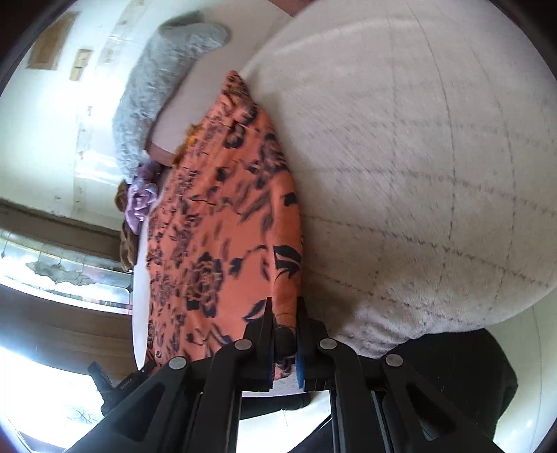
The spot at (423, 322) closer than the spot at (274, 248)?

Yes

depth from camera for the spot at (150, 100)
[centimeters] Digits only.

45.3

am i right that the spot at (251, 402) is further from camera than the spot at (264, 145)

Yes

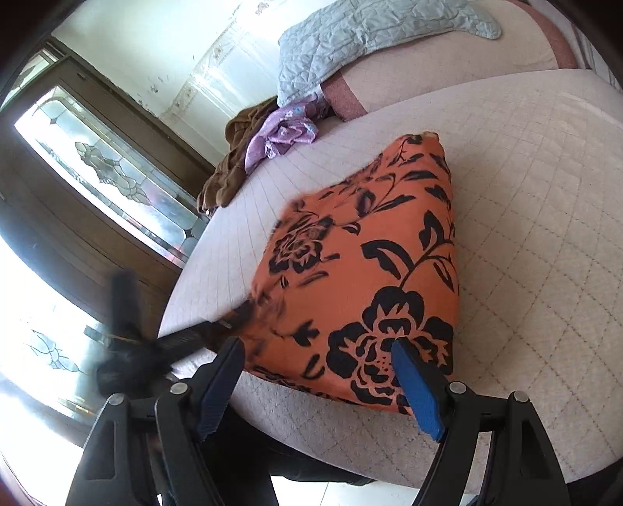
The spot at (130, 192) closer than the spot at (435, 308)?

No

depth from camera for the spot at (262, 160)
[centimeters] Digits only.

75.7

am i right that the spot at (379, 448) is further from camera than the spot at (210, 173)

No

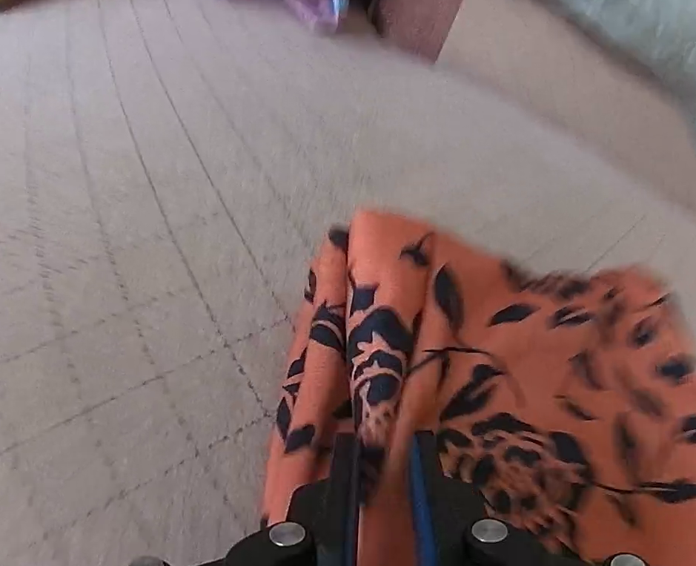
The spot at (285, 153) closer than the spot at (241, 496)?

No

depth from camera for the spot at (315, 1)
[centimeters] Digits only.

43.8

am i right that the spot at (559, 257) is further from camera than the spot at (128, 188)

Yes

